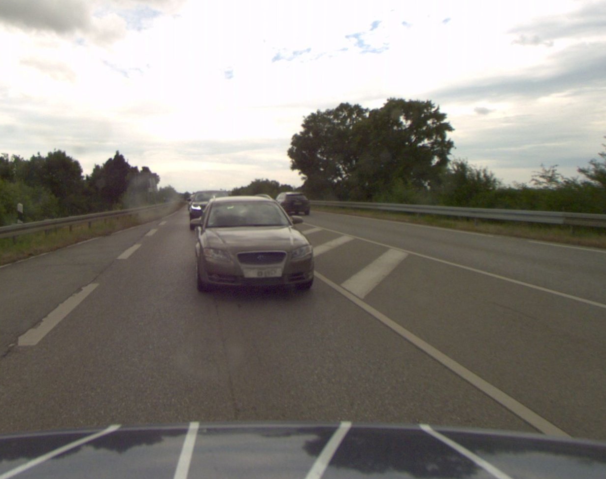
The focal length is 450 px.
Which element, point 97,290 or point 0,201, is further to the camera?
point 0,201

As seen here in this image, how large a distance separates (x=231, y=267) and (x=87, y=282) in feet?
11.6

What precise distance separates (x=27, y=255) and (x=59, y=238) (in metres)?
3.11

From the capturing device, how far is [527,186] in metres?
17.5

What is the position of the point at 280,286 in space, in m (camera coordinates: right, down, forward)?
(-0.39, 0.65, 6.47)

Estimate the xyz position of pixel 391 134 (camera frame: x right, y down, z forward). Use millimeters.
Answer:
(6044, -7783, 34998)

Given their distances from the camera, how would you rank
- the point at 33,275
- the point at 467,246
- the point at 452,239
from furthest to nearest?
1. the point at 452,239
2. the point at 467,246
3. the point at 33,275

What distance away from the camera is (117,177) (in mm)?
51461

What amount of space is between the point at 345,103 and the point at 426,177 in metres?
12.9

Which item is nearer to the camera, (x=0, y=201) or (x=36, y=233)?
(x=36, y=233)

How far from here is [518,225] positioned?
60.5 ft

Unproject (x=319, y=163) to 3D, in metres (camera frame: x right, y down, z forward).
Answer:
(1.03, -7.38, 44.26)

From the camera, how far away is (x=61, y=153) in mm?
53422

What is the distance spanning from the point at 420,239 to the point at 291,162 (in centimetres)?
3269

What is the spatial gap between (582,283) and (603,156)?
8509mm

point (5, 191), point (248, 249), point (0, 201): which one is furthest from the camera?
point (5, 191)

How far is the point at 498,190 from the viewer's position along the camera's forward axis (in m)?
20.6

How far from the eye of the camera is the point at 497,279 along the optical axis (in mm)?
8938

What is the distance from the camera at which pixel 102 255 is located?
37.0ft

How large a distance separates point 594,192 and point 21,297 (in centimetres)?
1597

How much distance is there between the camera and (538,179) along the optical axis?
19.0m

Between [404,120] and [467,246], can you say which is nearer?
[467,246]

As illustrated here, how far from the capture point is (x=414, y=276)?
29.8 ft
